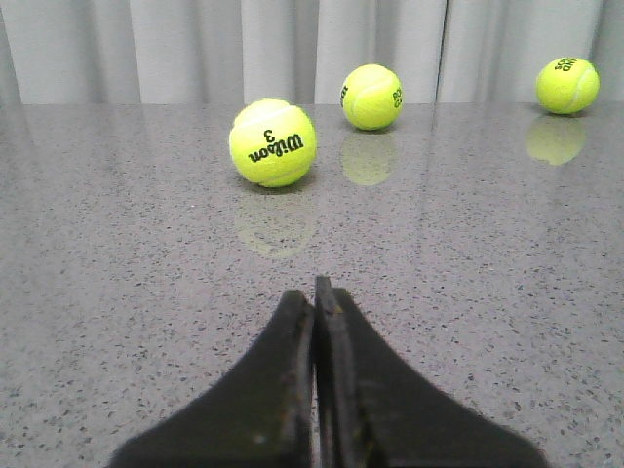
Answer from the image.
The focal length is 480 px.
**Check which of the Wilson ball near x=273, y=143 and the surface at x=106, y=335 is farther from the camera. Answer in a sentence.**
The Wilson ball near x=273, y=143 lies farther out.

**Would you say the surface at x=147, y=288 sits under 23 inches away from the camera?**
yes

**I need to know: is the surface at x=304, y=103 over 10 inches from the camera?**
yes

